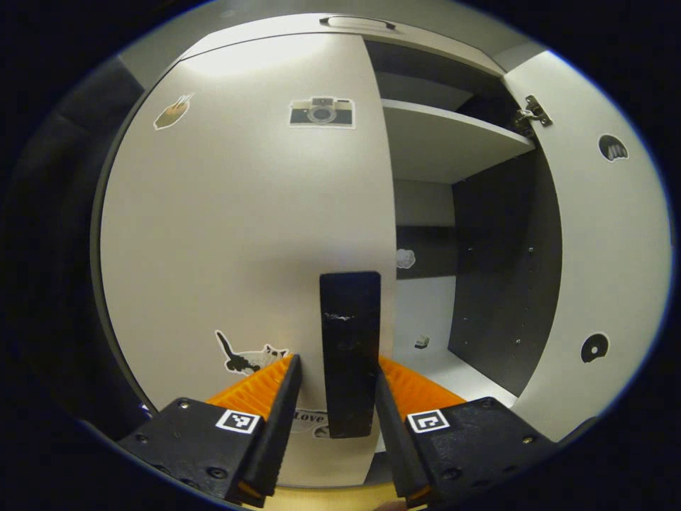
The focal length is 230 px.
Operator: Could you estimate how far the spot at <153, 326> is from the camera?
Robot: 0.123 m
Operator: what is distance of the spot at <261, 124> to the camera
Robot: 0.131 m
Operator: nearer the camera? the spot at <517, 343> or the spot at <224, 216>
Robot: the spot at <224, 216>
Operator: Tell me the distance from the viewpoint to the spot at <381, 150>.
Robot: 0.142 m
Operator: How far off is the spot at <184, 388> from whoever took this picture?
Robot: 0.128 m
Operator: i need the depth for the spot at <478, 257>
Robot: 0.372 m
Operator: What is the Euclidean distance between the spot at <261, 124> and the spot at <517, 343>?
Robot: 0.433 m
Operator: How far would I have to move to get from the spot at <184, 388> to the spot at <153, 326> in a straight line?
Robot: 0.069 m
